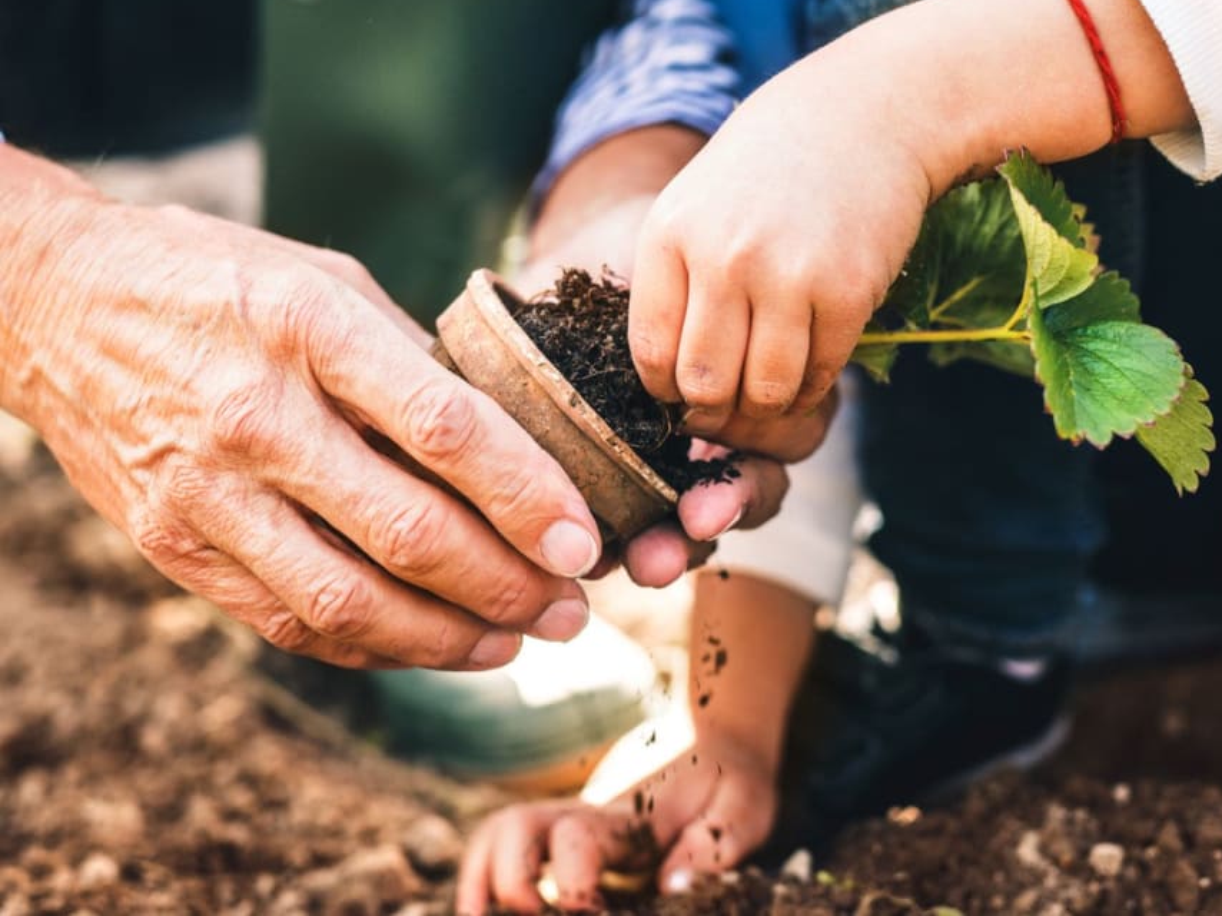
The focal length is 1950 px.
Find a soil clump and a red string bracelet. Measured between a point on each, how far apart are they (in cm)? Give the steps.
Soil clump: at (613, 372), depth ≈ 53.1 cm
Red string bracelet: at (1093, 45), depth ≈ 51.2 cm
Difference across the image ≈ 15.3 cm
Depth difference = 53.1 - 51.2 = 1.9 cm
Total distance = sqrt(difference across the image^2 + depth difference^2) = sqrt(15.3^2 + 1.9^2) = 15.4 cm
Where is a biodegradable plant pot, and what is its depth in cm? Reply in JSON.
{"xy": [550, 407], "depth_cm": 51.8}
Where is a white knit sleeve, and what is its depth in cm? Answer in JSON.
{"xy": [809, 520], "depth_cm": 69.3}
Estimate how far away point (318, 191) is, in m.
0.827
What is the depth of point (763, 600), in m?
0.675
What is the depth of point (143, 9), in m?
0.887
